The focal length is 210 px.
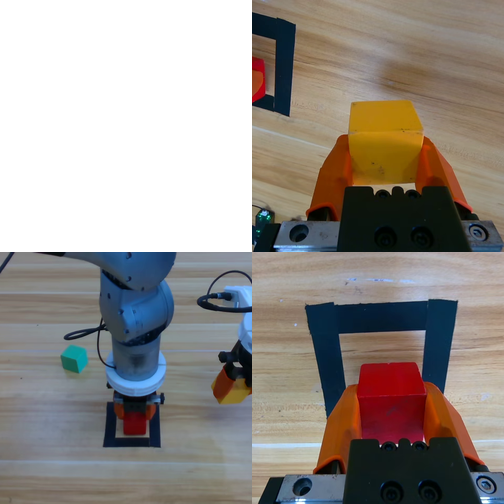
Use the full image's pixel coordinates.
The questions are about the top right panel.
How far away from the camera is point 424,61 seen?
0.200 meters

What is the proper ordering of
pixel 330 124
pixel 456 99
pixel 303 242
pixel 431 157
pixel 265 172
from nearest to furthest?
pixel 303 242 < pixel 431 157 < pixel 456 99 < pixel 330 124 < pixel 265 172

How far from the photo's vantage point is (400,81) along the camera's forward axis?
211mm

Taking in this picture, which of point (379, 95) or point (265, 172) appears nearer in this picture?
point (379, 95)

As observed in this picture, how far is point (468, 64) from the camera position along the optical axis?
0.644ft

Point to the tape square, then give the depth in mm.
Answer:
[285,69], 220 mm

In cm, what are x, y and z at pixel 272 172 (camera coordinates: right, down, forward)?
(-15.0, 6.6, 28.6)

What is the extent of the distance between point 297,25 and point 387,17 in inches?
3.44

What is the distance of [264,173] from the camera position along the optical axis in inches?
11.40

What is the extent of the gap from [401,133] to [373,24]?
0.414 feet

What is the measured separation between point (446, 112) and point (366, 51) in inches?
4.07

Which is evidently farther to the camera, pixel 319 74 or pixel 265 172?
pixel 265 172

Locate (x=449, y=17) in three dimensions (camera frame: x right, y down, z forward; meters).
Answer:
(0.062, -0.095, 0.182)

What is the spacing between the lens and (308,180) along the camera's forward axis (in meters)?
0.284

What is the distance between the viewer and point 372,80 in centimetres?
21.4

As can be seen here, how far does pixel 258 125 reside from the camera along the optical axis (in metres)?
0.256

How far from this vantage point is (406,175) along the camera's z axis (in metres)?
0.131

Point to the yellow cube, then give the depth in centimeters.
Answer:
(385,132), 11.4 centimeters

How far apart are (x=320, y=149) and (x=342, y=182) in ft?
0.555
